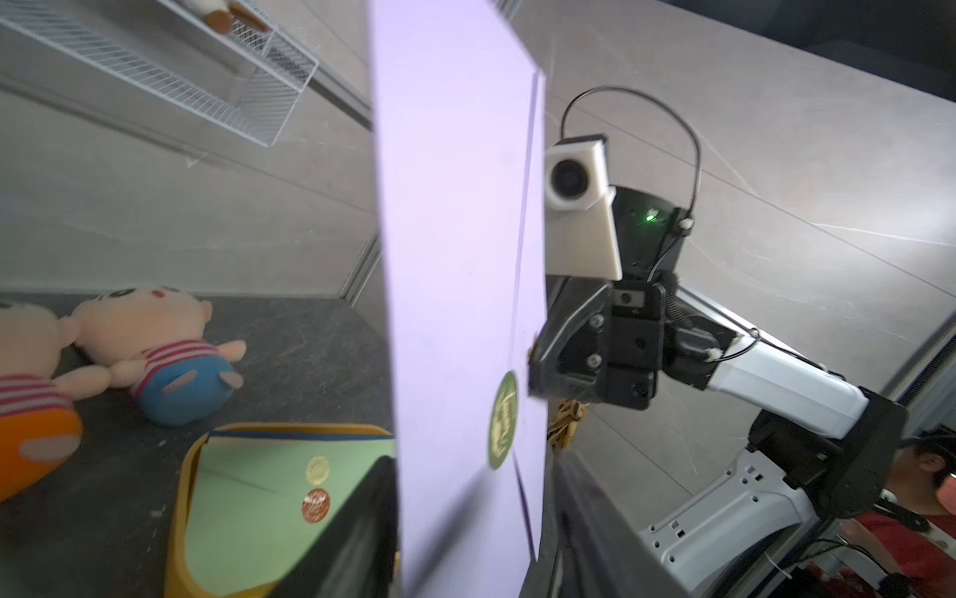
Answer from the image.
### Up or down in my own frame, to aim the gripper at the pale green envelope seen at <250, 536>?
down

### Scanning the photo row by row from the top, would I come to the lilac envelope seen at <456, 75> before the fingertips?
yes

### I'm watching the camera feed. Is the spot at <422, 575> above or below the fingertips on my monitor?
below

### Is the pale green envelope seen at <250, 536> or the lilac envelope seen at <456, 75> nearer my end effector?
the lilac envelope

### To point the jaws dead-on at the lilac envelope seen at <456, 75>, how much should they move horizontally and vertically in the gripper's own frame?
left: 4 mm, up: 93 mm

